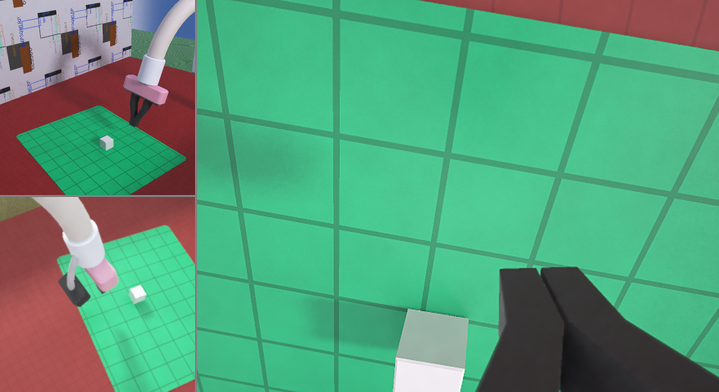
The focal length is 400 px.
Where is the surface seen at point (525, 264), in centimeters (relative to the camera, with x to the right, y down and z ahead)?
(2.9, 2.9, 17.5)

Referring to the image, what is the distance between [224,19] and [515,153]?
110 mm

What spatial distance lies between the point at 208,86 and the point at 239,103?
0.040 feet

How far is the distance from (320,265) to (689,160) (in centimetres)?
15.8

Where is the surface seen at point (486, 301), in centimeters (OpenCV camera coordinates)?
(1.3, 4.9, 18.7)

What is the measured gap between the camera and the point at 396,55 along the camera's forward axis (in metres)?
0.14

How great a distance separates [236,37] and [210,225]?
3.44 inches

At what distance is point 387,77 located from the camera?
5.45 inches

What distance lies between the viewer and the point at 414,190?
16.1 cm

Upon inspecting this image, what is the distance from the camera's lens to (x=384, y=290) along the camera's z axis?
0.622 ft

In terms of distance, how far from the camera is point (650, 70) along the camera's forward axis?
13.1cm

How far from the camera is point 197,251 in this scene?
0.614ft

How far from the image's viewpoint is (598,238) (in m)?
0.17

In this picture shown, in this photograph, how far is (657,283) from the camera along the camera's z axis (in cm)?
17.4

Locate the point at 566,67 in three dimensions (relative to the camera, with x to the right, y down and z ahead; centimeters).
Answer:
(3.5, -4.2, 13.2)

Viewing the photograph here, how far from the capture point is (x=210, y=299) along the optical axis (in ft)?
0.67
